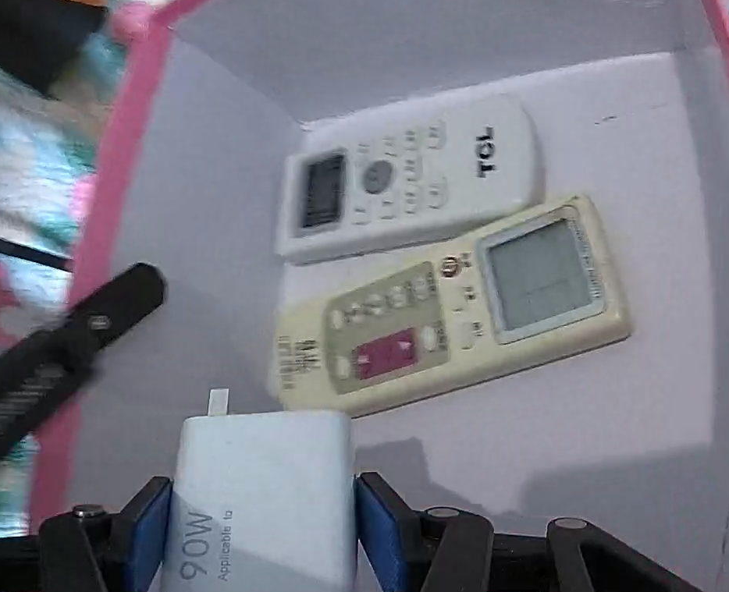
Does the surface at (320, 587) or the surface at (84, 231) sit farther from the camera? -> the surface at (84, 231)
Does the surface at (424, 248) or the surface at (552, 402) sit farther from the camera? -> the surface at (424, 248)
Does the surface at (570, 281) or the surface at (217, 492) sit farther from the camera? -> the surface at (570, 281)
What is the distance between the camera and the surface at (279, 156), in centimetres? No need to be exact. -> about 28 centimetres
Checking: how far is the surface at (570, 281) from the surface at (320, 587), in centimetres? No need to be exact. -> about 13 centimetres
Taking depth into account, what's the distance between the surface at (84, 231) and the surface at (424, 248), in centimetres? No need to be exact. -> about 13 centimetres
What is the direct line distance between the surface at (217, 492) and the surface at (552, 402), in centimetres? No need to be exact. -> about 12 centimetres
